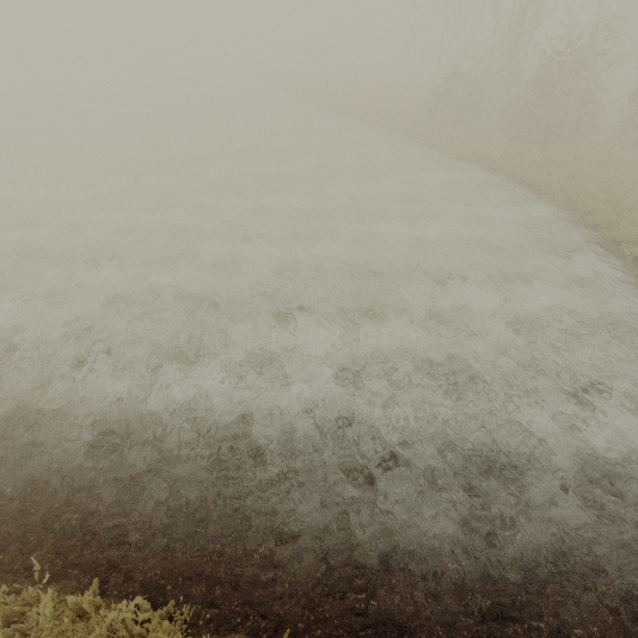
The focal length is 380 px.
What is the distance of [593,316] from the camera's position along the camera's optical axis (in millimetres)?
10721

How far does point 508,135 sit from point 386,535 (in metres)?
26.6

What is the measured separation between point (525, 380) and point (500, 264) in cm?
582

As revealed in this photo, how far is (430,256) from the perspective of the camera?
549 inches

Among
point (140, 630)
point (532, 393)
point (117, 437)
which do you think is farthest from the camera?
point (532, 393)

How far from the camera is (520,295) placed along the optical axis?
11.7 metres

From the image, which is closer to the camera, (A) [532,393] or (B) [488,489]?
(B) [488,489]

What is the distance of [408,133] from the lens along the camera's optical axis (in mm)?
27288

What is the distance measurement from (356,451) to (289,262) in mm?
7973

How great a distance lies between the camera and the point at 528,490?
6558 millimetres

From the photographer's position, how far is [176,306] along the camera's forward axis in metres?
11.2

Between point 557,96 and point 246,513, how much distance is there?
2531 cm

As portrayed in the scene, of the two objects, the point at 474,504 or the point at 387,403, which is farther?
the point at 387,403

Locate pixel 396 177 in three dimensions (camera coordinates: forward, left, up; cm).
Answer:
(2112, -420, 769)

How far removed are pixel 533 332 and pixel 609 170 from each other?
15.0m

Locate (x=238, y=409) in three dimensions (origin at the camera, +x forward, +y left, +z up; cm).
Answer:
(803, 171, -192)

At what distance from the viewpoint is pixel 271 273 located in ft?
42.3

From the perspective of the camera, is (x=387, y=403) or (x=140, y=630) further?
(x=387, y=403)

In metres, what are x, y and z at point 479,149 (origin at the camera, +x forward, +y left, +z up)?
(21.27, -8.80, 9.23)

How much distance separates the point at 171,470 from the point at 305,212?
13.1 meters

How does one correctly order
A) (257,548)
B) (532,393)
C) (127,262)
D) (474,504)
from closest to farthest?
(257,548) < (474,504) < (532,393) < (127,262)

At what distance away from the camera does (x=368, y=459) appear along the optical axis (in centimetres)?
706
